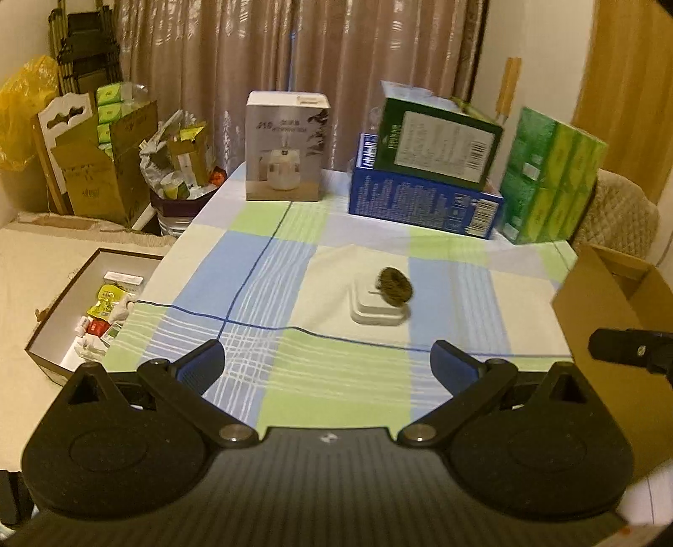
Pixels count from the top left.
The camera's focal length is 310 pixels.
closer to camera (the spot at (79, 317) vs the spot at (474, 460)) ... The spot at (474, 460)
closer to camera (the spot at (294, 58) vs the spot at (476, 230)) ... The spot at (476, 230)
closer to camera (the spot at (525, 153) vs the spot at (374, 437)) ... The spot at (374, 437)
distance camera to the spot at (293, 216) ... 526 mm
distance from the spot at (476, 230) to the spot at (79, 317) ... 884 mm
